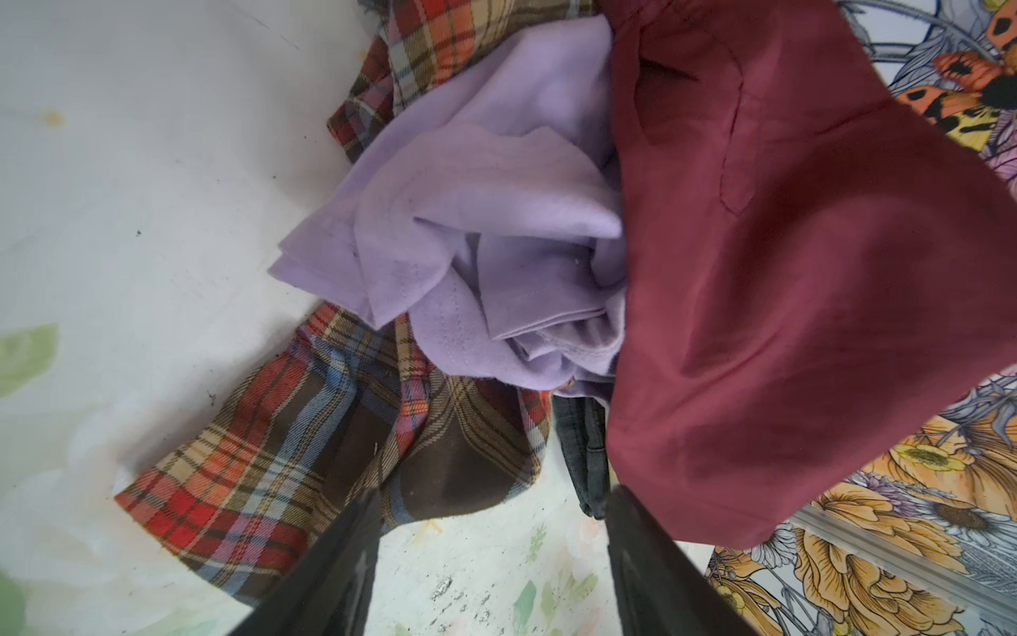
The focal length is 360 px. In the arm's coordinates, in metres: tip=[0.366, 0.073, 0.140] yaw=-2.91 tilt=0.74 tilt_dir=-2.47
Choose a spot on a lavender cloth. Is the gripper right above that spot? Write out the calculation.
Lavender cloth: at (467, 226)
Going straight down, the gripper lands at: (348, 383)
Error right in the picture ≈ 0.016 m
Error up in the picture ≈ 0.070 m
Picture right, in the arm's axes = (cos(yaw), sin(yaw)) = (cos(-2.91), sin(-2.91)) = (-0.973, -0.230)
Picture up, in the arm's axes = (-sin(yaw), cos(yaw)) = (0.230, -0.973)
Move = error right * picture right + error up * picture up = 0.016 * (-0.973, -0.230) + 0.070 * (0.230, -0.973) = (0.001, -0.072) m
Target = tip + move = (0.366, 0.073) + (0.001, -0.072) = (0.367, 0.001) m
Length of the move = sqrt(0.001^2 + (-0.072)^2) = 0.072 m
Lined up (within 0.02 m)? 0.072 >= 0.02, so no
